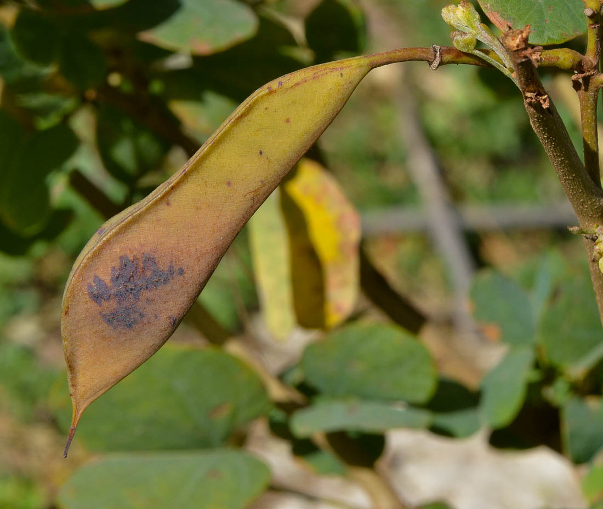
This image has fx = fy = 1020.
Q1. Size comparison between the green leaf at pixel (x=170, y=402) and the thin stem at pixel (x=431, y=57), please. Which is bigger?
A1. The green leaf

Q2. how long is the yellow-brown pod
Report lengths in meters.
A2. 0.090 metres

